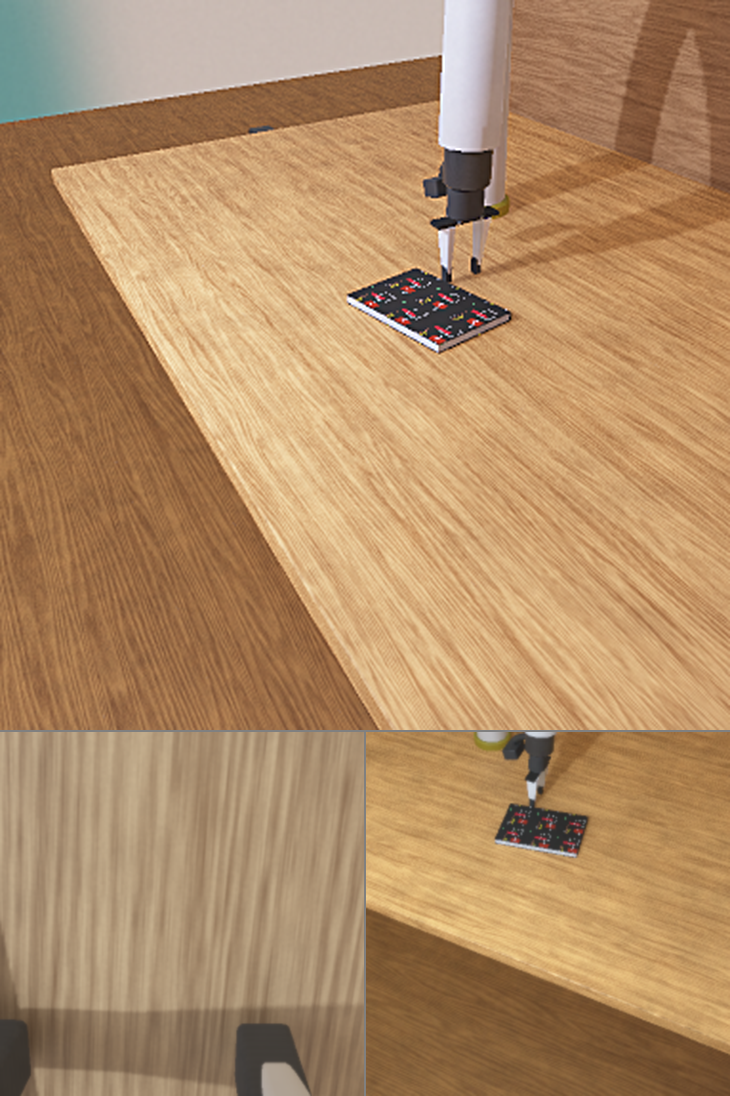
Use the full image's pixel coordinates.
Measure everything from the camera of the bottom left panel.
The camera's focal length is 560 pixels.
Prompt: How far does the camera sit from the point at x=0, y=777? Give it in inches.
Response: 3.8

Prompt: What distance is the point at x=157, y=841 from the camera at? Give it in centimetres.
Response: 9.8

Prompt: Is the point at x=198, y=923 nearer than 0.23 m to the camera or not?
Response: Yes

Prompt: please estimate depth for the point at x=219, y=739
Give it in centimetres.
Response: 9.3

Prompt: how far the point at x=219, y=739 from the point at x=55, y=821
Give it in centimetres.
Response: 3.1

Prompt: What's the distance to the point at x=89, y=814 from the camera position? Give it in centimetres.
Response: 9.7

